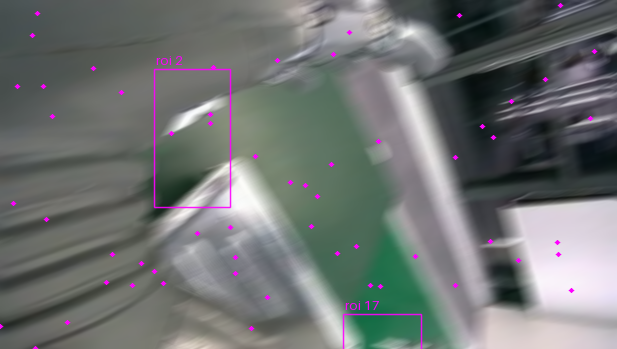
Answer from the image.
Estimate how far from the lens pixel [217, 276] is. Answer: 0.303 m
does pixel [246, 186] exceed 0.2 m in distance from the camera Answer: yes
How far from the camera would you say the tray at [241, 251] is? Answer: 0.327 m
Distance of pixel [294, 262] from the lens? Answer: 0.372 m
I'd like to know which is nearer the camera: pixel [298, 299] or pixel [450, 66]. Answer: pixel [298, 299]
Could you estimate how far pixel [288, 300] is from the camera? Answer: 0.365 m
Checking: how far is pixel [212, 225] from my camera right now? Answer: 0.304 m
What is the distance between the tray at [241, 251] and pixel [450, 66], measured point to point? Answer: 2.634 m
